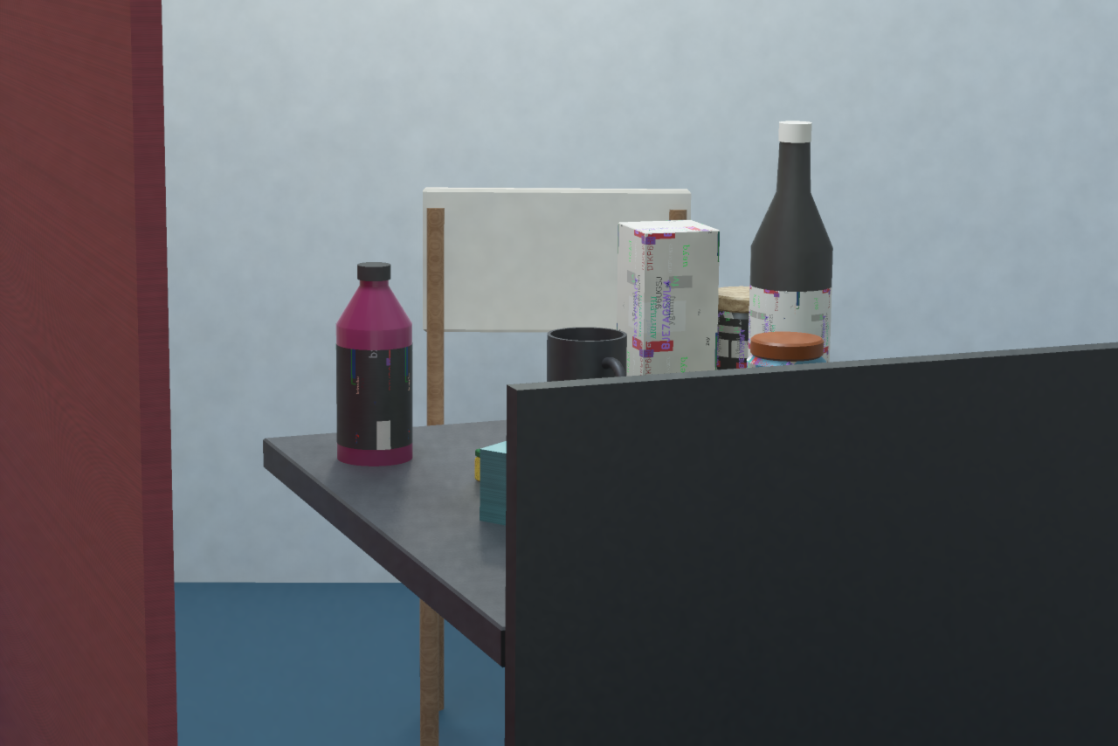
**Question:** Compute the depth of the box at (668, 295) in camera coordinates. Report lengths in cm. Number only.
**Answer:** 228

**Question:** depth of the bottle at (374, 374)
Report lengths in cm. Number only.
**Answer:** 217

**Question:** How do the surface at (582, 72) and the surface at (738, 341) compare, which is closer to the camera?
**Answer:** surface at (738, 341)

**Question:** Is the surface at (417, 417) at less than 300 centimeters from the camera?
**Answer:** No

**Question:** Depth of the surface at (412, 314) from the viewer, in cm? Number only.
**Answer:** 460

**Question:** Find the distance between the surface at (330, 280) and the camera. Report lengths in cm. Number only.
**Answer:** 458

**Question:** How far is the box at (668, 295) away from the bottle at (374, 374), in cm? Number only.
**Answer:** 30

